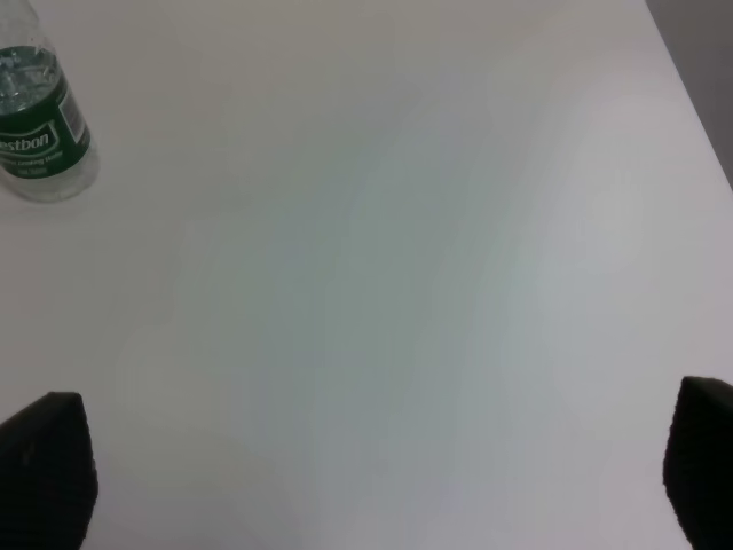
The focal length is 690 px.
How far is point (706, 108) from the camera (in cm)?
71.9
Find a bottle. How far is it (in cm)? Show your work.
Location: (49, 160)
Opposite edges: (49, 40), (49, 202)
Size in pixels = 202 - 40 = 162 px
Actual size ≈ 9.0 cm
Depth = focal length · actual size / size in pixels = 690 · 9.0 / 162 = 38.3 cm
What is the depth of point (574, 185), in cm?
44.5
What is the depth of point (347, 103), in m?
0.47
